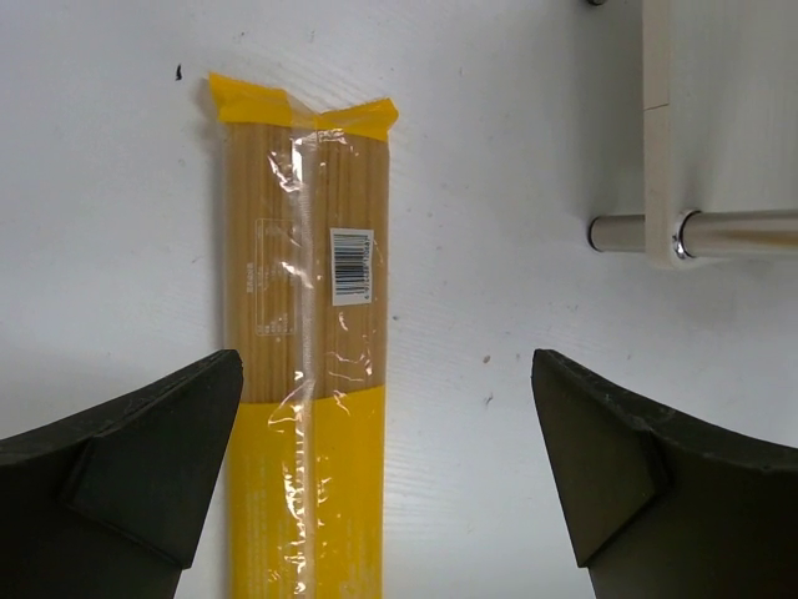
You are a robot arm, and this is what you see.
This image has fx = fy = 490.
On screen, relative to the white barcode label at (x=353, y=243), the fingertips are lower.
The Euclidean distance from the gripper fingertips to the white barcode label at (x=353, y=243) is 107 mm.
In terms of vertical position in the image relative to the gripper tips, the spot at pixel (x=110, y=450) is further down.
